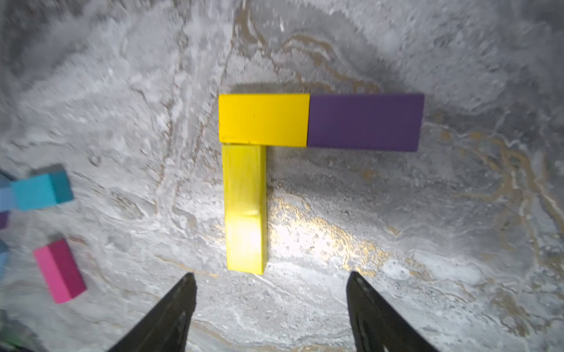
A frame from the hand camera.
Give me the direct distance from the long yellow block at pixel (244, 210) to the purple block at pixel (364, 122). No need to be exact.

10cm.

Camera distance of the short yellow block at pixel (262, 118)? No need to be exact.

13cm.

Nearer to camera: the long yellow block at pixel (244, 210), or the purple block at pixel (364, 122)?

The purple block.

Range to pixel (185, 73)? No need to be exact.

16cm.

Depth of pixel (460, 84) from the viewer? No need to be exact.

12cm.

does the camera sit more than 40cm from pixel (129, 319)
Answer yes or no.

No.

